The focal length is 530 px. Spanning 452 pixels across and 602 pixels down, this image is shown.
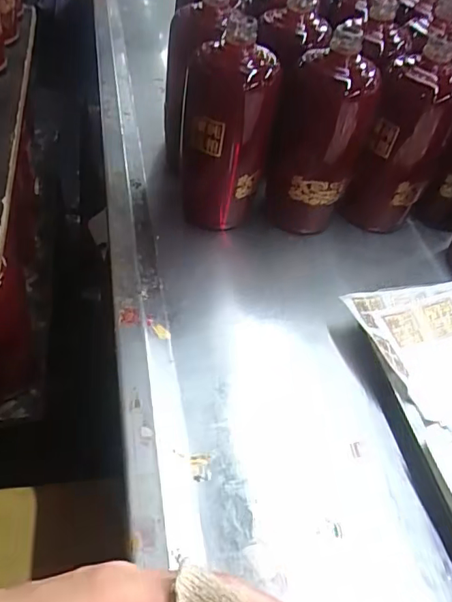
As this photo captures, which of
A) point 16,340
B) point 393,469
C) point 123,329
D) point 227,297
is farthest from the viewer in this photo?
point 16,340

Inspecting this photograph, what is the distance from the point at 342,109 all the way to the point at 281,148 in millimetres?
85

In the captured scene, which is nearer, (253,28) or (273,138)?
(253,28)

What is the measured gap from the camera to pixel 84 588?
210mm

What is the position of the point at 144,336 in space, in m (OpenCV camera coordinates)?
(-0.067, 0.029, 0.431)

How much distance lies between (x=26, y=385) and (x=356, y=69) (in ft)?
1.473

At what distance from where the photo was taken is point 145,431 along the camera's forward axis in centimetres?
36.9

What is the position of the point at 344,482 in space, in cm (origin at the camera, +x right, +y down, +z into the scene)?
(8.2, 12.6, 36.9)

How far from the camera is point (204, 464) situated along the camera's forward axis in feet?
1.196

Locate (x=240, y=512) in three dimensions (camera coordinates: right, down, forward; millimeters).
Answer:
(10, 138, 346)

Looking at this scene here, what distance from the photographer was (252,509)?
1.142 feet

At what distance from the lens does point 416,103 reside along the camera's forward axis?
495 millimetres

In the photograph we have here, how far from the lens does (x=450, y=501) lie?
36.9cm

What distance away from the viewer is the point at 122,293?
17.98 inches

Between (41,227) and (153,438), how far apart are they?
20.02 inches

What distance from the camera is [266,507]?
1.145 feet

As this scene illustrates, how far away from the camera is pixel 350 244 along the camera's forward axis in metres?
0.554

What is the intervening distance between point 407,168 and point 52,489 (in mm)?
476

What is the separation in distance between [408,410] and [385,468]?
0.046m

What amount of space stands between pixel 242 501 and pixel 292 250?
0.261 meters

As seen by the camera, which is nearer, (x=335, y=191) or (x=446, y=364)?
(x=446, y=364)

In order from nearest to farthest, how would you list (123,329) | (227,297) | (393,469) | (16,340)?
1. (393,469)
2. (123,329)
3. (227,297)
4. (16,340)

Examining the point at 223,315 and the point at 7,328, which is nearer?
the point at 223,315
